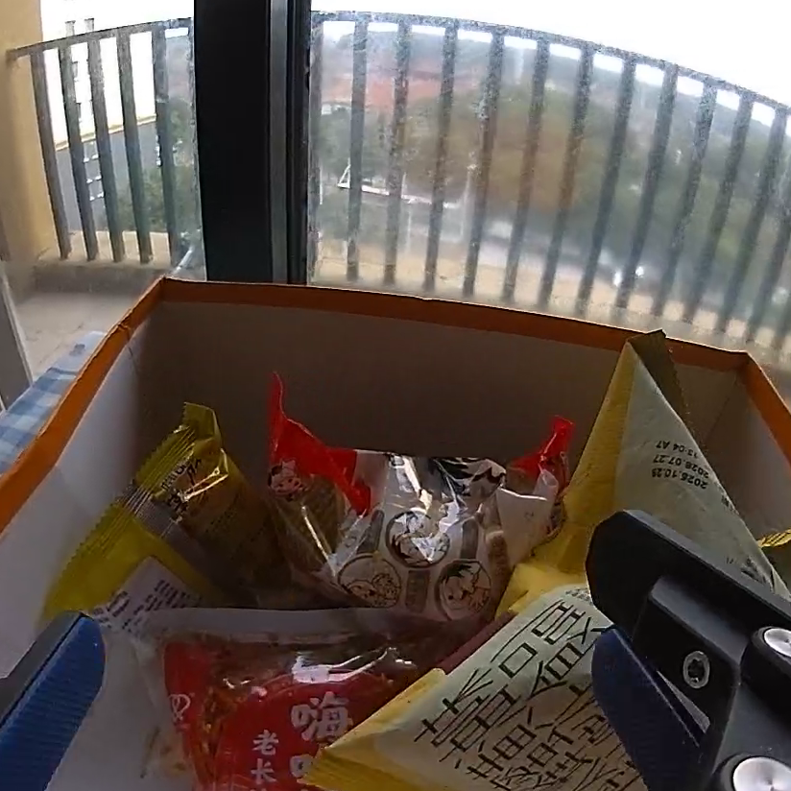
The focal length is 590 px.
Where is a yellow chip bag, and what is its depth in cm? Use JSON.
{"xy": [496, 753], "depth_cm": 12.4}
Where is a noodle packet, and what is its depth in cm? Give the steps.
Location: (187, 536)
Opposite edges: (172, 431), (178, 605)
Span in pixels = √((178 - 172)² + (605 - 431)²) = 174 px
True span ≈ 6.1 cm
Depth = focal length · true span / span in pixels = 590 · 6.1 / 174 = 20.7 cm
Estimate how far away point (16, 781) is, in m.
0.07
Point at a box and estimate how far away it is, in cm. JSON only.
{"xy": [379, 371], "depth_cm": 27.3}
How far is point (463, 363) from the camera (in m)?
0.26
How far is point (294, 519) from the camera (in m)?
0.20
